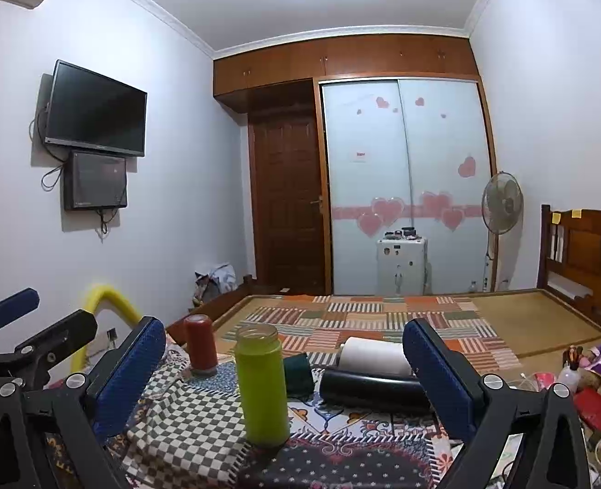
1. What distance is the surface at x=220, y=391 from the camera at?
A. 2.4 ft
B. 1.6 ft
B. 1.6 ft
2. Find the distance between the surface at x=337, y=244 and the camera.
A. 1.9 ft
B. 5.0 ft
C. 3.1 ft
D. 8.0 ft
D. 8.0 ft
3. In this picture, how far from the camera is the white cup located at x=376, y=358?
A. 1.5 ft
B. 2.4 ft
A. 1.5 ft
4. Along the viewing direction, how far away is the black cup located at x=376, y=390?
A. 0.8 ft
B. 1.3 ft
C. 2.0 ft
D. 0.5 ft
B. 1.3 ft
